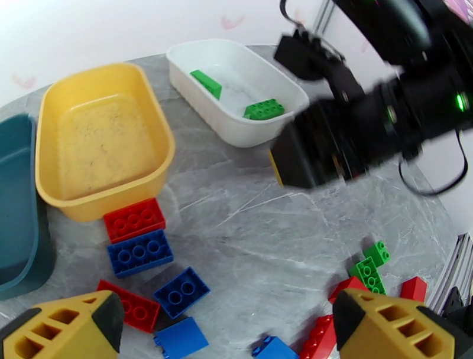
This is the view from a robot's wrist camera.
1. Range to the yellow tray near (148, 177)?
The yellow tray has a depth from the camera of 9.0 in.
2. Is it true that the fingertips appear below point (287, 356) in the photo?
No.
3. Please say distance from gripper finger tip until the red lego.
The Euclidean distance from the gripper fingertips to the red lego is 7.6 in.
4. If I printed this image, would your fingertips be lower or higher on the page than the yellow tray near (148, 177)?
In the image, the fingertips appear lower than the yellow tray near (148, 177).
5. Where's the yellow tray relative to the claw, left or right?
Measured against the claw, the yellow tray lies left.
